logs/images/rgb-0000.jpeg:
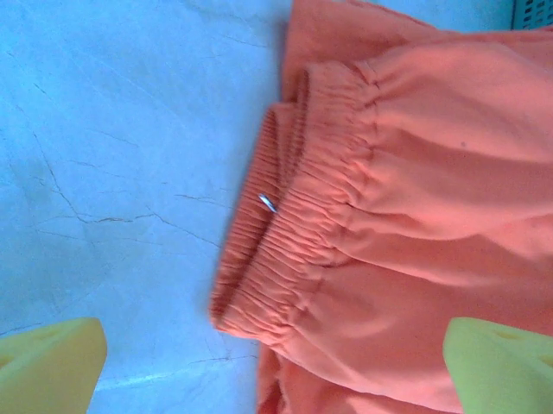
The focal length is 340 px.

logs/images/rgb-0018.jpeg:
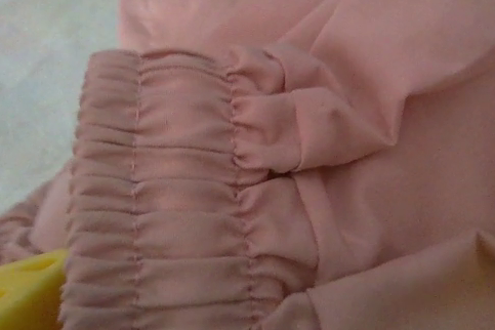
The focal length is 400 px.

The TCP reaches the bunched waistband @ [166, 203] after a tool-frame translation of 30 millimetres to the left, 20 millimetres up and 3 millimetres back.
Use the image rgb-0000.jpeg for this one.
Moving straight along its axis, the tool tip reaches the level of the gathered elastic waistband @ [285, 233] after 98 millimetres.
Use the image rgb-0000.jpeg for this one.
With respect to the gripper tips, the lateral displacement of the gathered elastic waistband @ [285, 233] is 7 millimetres to the right.
